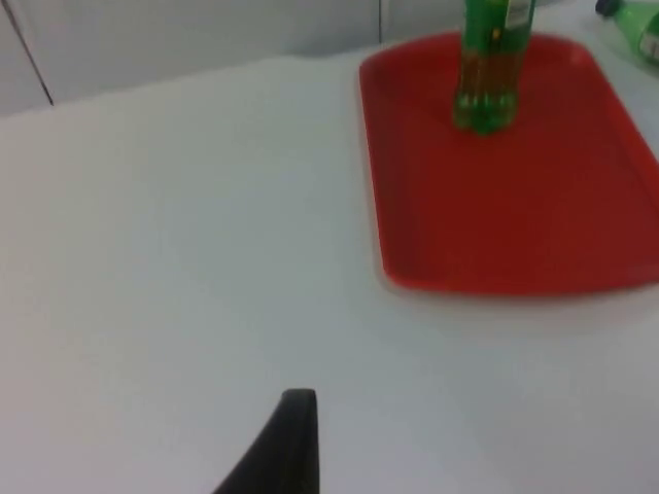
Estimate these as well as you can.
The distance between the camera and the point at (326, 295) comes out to fifty centimetres.
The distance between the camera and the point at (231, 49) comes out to seventy-three centimetres.
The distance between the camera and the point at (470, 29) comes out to fifty-five centimetres.
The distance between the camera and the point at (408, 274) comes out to fifty centimetres.
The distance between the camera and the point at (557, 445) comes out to forty-one centimetres.
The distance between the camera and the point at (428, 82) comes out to sixty-nine centimetres.
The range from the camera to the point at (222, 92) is seventy-one centimetres.
